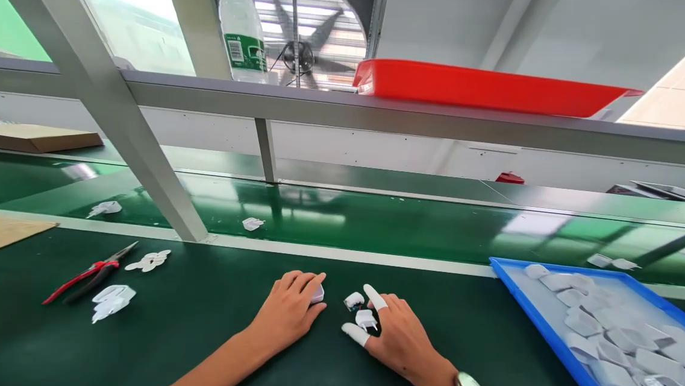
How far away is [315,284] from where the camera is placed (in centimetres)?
35.3

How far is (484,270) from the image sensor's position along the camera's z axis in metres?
0.47

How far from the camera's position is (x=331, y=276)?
0.41m

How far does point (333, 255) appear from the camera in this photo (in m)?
0.47

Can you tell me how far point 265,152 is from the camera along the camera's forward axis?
0.78m

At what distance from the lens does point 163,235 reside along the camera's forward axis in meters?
0.52

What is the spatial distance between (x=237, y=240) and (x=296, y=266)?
195 millimetres

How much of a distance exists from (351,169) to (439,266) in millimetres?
1617

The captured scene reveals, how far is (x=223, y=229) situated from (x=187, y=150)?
1.17m

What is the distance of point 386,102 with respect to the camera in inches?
10.50

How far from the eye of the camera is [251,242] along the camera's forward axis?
50.9 cm

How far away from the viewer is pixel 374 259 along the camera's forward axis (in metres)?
0.44

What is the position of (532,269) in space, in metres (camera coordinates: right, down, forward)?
(0.482, 0.254, 0.454)

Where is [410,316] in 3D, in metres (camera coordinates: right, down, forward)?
(0.114, 0.272, 0.308)

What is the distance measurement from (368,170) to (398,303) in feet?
5.80

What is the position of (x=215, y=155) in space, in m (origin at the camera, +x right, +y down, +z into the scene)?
(-0.963, -0.374, 1.481)
